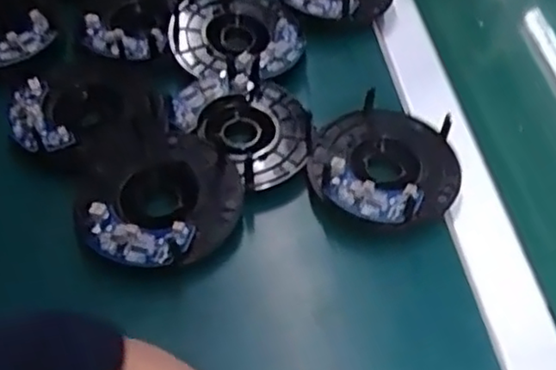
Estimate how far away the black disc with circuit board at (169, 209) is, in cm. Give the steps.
Edges: (75, 201), (243, 201)
Real span ~ 10.8 cm
Span in the image = 243 - 75 = 168 px
Focal length ~ 680 px
Distance = focal length * real span / span in the image = 680 * 10.8 / 168 = 43.7 cm
